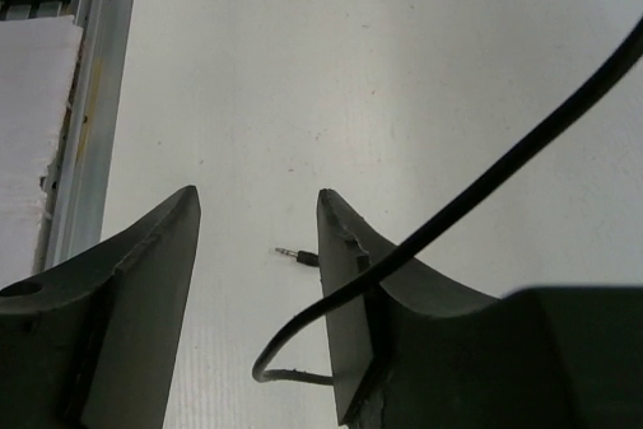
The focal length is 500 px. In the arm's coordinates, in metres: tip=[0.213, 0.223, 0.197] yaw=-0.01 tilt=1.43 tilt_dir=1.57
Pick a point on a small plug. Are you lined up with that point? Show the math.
Small plug: at (307, 259)
Spot straight below the gripper: (283, 327)
Error right in the image ≈ 0.016 m
Error up in the image ≈ 0.042 m
Image right, in the arm's axes = (cos(yaw), sin(yaw)) = (cos(-0.01), sin(-0.01)) = (1.000, -0.010)
Image up, in the arm's axes = (-sin(yaw), cos(yaw)) = (0.010, 1.000)
Move = error right × image right + error up × image up = 0.016 × (1.000, -0.010) + 0.042 × (0.010, 1.000) = (0.016, 0.042) m
Target = tip + move = (0.213, 0.223) + (0.016, 0.042) = (0.229, 0.265) m
Length of the move = √(0.016² + 0.042²) = 0.045 m
Lined up (within 0.02 m)? 0.045 ≥ 0.02, so no
